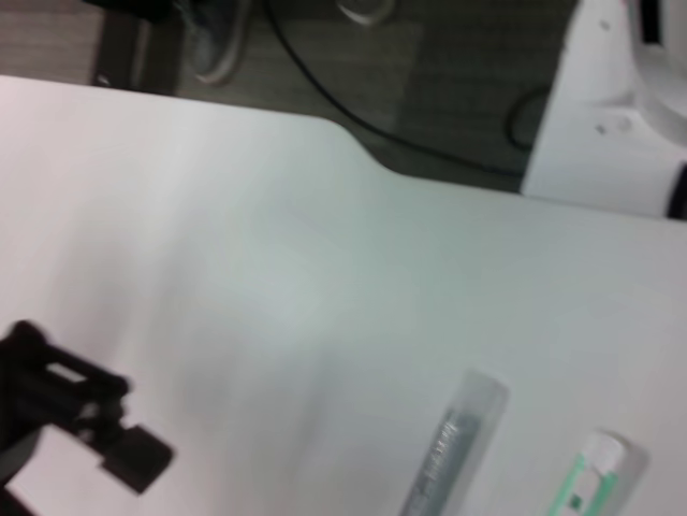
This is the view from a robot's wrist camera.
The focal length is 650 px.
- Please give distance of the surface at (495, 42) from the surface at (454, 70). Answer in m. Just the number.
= 0.09
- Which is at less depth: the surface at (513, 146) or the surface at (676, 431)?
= surface at (676, 431)
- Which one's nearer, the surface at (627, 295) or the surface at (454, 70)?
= surface at (627, 295)
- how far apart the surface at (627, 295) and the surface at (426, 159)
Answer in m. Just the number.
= 1.00
